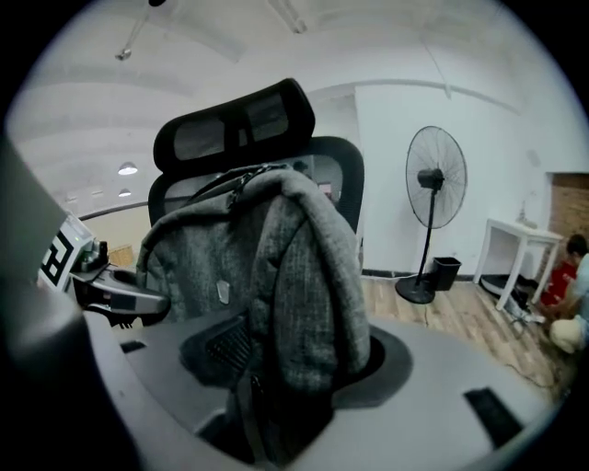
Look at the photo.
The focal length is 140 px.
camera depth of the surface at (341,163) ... 0.241 meters
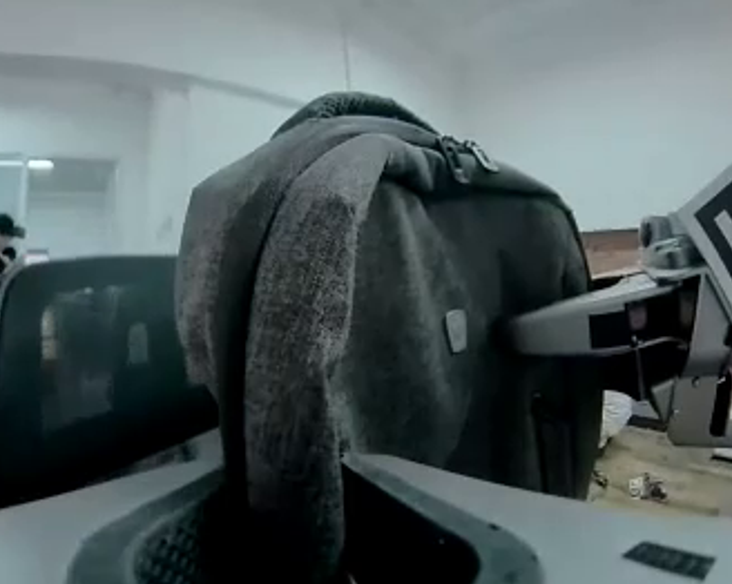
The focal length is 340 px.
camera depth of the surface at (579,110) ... 2.277 meters
